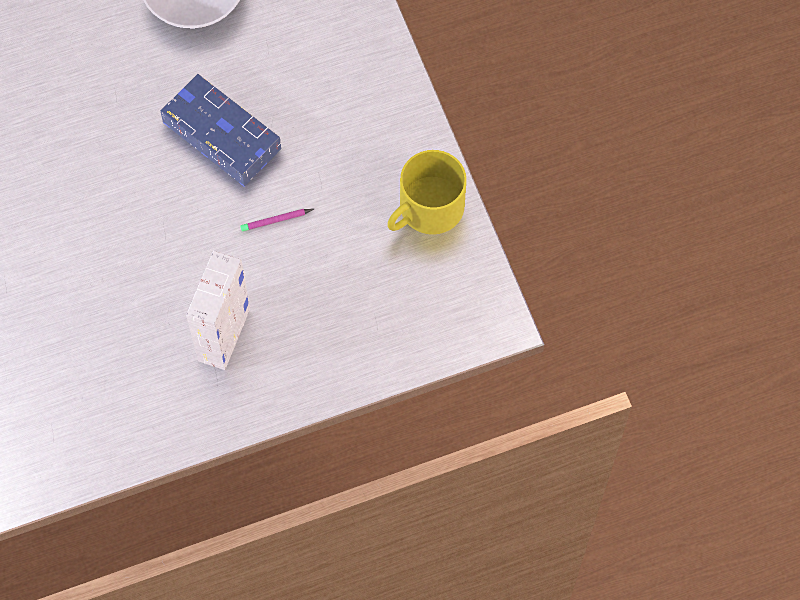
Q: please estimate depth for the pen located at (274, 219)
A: 2.75 m
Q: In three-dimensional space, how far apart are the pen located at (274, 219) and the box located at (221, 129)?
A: 0.15 m
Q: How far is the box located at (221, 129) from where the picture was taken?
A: 2.77 m
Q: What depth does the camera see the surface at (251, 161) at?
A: 2.75 m
